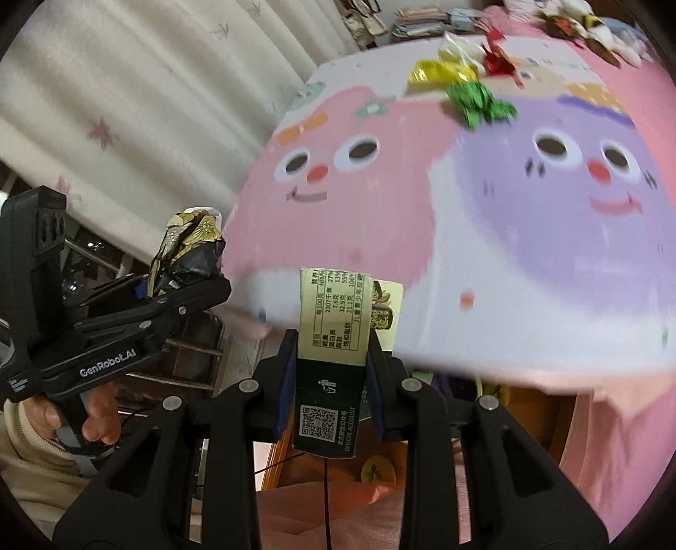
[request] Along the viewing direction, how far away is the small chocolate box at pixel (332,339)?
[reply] 10.4 centimetres.
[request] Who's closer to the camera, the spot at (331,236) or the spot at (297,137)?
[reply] The spot at (331,236).
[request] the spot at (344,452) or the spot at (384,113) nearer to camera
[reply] The spot at (344,452).
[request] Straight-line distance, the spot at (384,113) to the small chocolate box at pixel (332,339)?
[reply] 34.4 centimetres.
